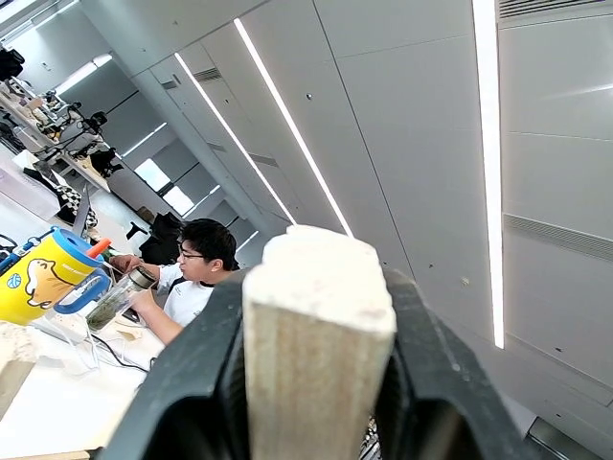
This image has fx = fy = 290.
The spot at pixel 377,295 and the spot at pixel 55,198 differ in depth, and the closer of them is the spot at pixel 377,295.
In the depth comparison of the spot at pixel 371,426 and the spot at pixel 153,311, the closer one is the spot at pixel 371,426.
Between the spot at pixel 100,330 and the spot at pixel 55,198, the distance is 26 inches.
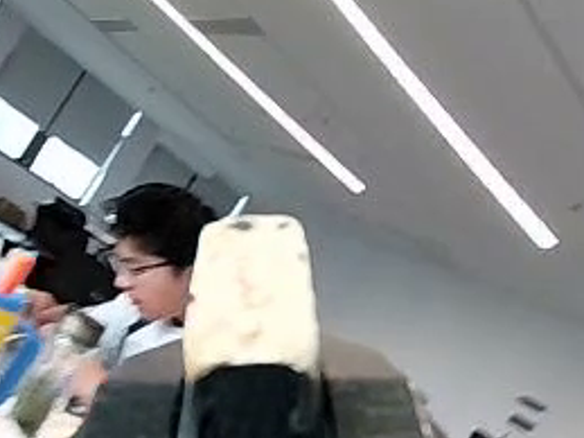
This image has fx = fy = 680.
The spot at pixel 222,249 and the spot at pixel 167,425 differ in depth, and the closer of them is the spot at pixel 167,425.
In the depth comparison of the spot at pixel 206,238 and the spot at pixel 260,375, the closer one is the spot at pixel 260,375.
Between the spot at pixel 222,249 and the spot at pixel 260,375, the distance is 1 inch.
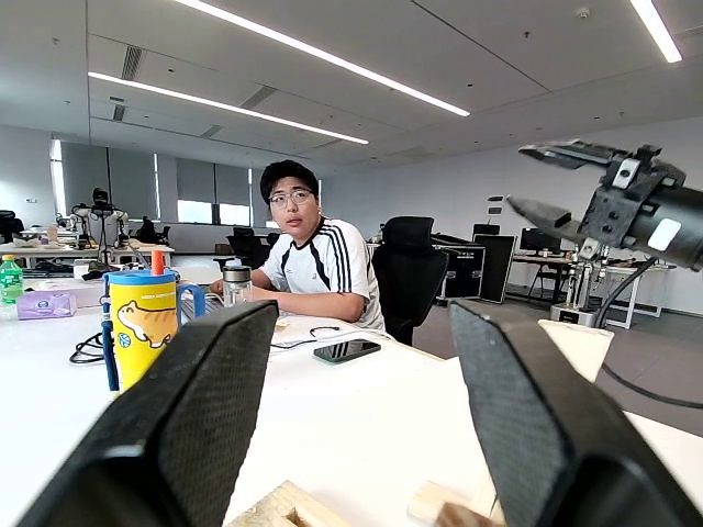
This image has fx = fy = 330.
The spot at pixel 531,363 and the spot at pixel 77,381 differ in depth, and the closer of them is the spot at pixel 531,363.
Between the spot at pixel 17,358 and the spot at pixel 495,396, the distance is 34 inches.
